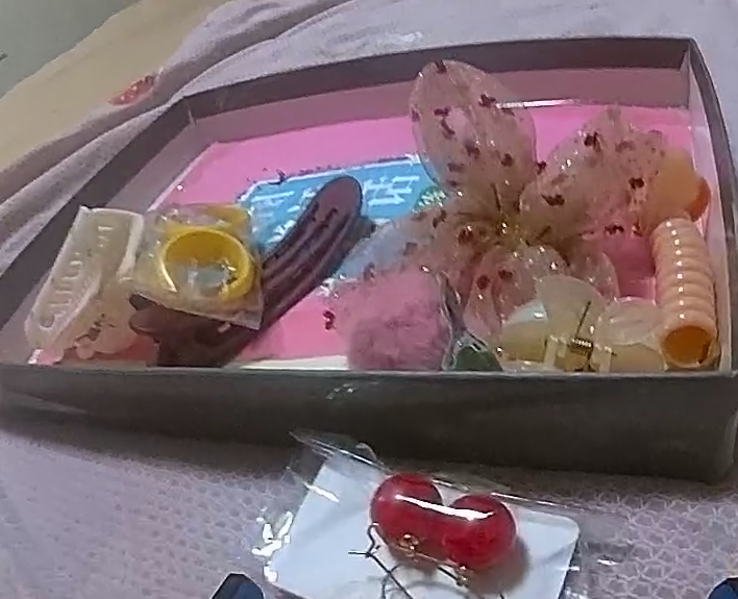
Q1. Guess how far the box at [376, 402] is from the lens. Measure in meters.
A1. It's about 0.155 m away.

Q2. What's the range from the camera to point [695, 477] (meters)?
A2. Around 0.138 m.

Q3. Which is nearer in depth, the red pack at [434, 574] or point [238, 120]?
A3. The red pack at [434, 574], by the look of it.

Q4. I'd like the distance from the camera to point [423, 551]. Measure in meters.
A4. 0.135 m.

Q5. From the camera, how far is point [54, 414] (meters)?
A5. Roughly 0.229 m.

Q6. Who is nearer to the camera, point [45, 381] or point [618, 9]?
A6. That's point [45, 381].

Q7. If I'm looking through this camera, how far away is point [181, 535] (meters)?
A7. About 0.175 m.

